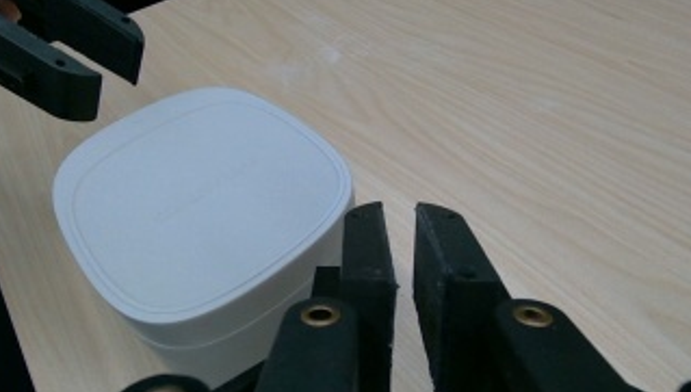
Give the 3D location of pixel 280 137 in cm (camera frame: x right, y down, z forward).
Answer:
(-2.0, -1.8, 14.5)

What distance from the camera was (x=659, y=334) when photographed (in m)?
0.206

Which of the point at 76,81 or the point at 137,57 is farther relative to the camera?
the point at 137,57

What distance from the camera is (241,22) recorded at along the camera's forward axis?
44.3 cm

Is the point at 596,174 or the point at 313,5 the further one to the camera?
the point at 313,5

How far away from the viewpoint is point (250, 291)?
113mm

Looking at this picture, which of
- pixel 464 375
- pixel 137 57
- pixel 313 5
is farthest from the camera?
pixel 313 5

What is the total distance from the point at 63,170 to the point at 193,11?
0.366 m

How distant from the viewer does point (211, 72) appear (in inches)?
15.27

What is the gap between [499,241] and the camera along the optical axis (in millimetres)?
249

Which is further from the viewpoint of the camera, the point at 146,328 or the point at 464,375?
the point at 146,328

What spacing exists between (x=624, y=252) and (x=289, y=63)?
27.7 centimetres

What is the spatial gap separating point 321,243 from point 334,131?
0.213m

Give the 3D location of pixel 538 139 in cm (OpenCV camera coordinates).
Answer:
(12.5, -3.6, 30.1)

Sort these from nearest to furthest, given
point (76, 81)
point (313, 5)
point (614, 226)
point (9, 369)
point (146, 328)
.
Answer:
point (146, 328), point (76, 81), point (614, 226), point (9, 369), point (313, 5)

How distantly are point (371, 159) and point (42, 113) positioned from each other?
26.3 centimetres

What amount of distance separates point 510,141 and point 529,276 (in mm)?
103

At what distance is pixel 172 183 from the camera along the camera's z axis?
13.7 cm

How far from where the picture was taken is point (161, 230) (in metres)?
0.125

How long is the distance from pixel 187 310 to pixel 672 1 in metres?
0.483

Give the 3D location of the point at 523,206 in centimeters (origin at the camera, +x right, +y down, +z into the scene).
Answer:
(10.1, 0.6, 26.5)

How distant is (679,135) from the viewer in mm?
293

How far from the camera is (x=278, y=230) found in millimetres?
122
